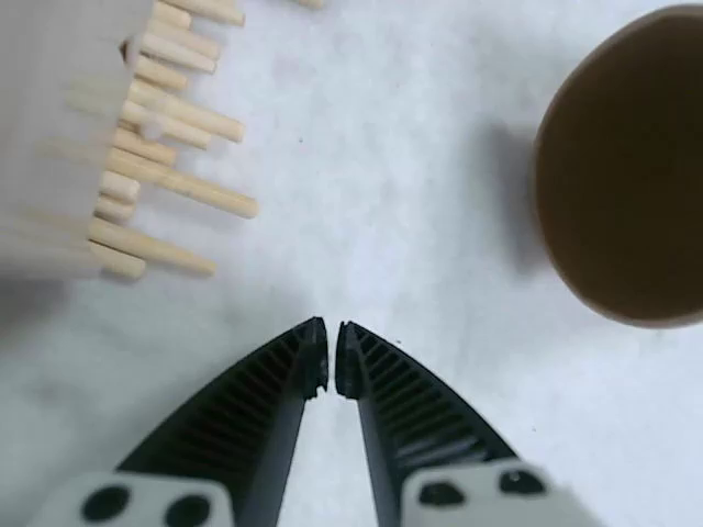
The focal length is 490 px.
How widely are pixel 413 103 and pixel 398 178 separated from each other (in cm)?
2.5

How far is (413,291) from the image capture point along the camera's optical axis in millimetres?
159

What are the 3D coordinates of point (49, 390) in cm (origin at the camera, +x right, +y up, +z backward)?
(-8.2, -3.3, -13.0)

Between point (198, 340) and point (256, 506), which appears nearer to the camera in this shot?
point (256, 506)

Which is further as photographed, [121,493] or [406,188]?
[406,188]

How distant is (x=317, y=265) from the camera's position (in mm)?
150

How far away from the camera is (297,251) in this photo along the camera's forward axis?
14.9 cm

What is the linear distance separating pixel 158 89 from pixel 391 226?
0.253 ft

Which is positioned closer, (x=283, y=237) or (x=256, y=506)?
(x=256, y=506)

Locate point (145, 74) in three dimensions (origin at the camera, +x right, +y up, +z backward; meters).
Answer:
(-0.056, 0.049, -0.129)

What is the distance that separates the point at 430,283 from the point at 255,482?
0.307ft

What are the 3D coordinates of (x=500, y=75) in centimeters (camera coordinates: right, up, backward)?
(4.7, 6.5, -17.0)

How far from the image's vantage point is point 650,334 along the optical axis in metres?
0.187

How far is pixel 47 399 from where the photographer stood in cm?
13.0

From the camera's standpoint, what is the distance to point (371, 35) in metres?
0.157

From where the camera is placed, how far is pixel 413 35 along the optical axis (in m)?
0.161

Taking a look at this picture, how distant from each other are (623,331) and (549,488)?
0.425 feet

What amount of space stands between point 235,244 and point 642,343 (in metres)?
0.152

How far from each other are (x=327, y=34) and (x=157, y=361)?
10.9 cm

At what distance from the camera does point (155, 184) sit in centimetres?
13.1

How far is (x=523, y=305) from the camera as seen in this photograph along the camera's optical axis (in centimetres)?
17.1
